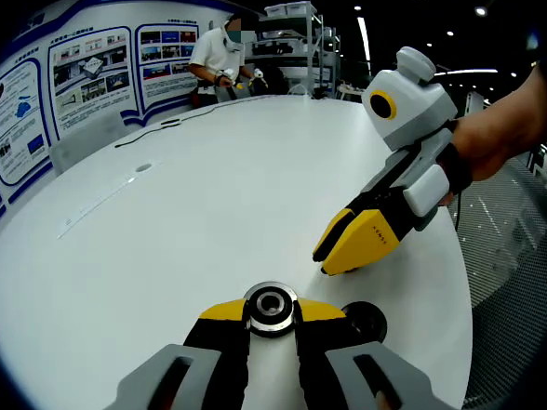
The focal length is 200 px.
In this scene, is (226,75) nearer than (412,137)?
No

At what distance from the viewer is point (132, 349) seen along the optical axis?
9.7 centimetres

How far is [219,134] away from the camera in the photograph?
1.739 feet

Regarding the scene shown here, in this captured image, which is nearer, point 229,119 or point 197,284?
point 197,284

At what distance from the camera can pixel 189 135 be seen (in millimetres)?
551

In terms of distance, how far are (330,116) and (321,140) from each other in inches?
14.32

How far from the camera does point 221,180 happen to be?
30.5 centimetres

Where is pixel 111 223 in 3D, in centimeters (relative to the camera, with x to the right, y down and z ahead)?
(-24.4, 2.7, 22.2)

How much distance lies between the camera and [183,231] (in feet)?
0.696

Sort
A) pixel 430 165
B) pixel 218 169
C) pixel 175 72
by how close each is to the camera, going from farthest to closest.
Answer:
pixel 175 72 > pixel 218 169 > pixel 430 165

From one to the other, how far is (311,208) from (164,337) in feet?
0.702

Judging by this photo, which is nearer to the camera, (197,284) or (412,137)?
(412,137)

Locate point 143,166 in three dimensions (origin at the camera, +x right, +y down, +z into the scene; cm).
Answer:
(-29.9, -9.0, 37.9)

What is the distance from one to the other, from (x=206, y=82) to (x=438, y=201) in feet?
5.437

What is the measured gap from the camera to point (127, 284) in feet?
0.484

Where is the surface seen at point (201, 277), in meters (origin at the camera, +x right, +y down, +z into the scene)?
(-0.066, 0.067, 0.165)

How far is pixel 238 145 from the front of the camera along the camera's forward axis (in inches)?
17.26

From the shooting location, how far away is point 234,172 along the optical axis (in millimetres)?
327

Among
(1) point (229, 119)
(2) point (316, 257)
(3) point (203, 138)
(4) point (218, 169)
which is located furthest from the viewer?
(1) point (229, 119)

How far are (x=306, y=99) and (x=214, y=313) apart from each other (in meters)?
1.399

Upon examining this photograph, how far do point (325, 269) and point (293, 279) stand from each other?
0.057m

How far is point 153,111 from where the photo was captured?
5.920 ft

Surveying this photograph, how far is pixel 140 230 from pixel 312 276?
215 millimetres
